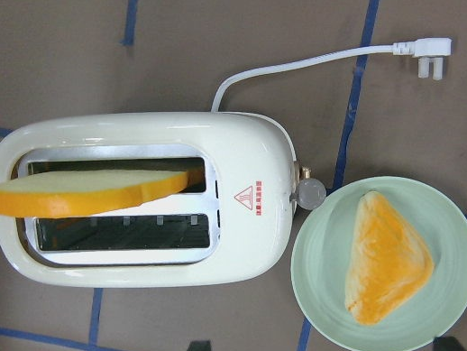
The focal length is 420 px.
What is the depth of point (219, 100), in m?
0.432
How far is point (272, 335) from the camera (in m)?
0.476
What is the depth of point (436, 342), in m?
0.144
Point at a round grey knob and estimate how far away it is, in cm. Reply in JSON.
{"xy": [310, 191], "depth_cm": 31.3}
